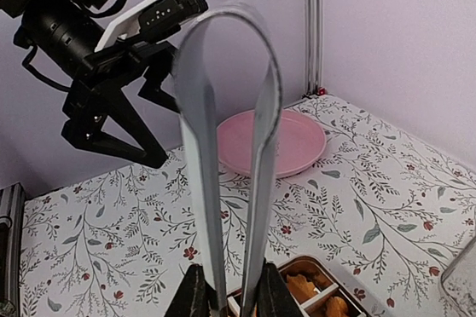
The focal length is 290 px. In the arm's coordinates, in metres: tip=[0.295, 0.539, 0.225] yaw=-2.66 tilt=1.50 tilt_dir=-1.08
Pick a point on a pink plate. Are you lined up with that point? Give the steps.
Pink plate: pixel (302, 139)
Going straight down, the gripper lands at: (232, 275)
Gap right in the picture ≈ 0.114 m
Gap up in the picture ≈ 0.378 m
Picture right, in the arm's axes = (cos(yaw), sin(yaw)) = (cos(-2.66), sin(-2.66)) = (-0.886, -0.463)
Picture up, in the arm's axes = (-sin(yaw), cos(yaw)) = (0.463, -0.886)
Move = gap right * picture right + gap up * picture up = 0.114 * (-0.886, -0.463) + 0.378 * (0.463, -0.886) = (0.074, -0.388) m
Goal = tip + move = (0.295, 0.539) + (0.074, -0.388) = (0.369, 0.151) m
Length of the move = sqrt(0.074^2 + (-0.388)^2) = 0.395 m
Lined up (within 0.02 m)? 0.395 >= 0.02, so no
